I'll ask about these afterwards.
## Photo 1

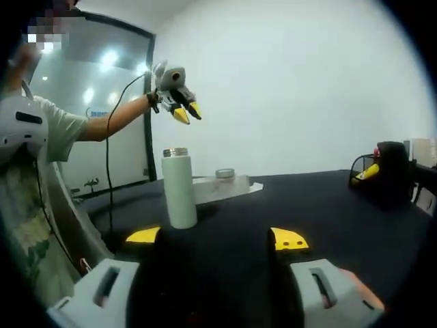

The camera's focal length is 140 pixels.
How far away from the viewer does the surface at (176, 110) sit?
Maybe 32.0 cm.
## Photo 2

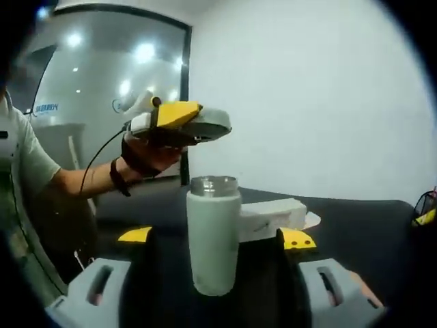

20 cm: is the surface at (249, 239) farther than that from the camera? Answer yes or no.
yes
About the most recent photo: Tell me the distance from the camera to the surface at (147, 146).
21.1 cm, roughly.
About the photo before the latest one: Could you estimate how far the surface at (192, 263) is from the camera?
Roughly 16.7 cm from the viewpoint.
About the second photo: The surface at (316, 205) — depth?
About 41.5 cm from the camera.
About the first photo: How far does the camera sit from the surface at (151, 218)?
I'd say 33.0 cm.
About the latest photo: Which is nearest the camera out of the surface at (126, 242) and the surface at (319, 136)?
The closer one is the surface at (126, 242).
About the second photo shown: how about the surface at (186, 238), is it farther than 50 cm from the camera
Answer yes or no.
no
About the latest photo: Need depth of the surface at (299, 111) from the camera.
Somewhere near 52.5 cm.
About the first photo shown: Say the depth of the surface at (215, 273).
The surface at (215, 273) sits about 14.3 cm away.
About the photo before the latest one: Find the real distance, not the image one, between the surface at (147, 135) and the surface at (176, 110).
91.2 cm or so.
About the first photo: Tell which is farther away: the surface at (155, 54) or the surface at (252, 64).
The more distant is the surface at (155, 54).
